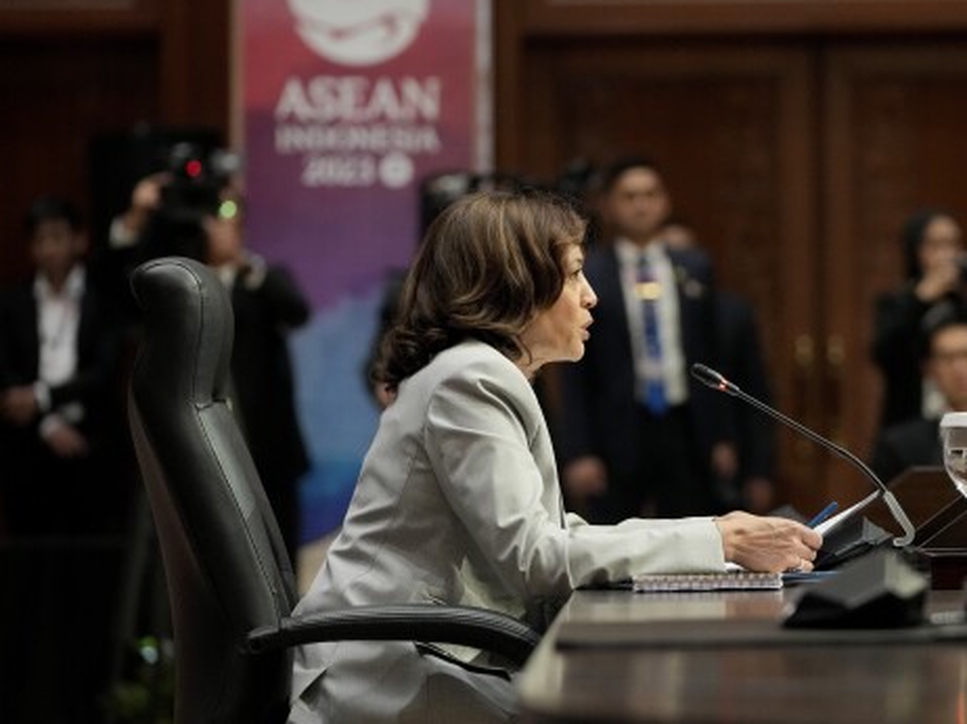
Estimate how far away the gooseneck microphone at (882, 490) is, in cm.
592.5
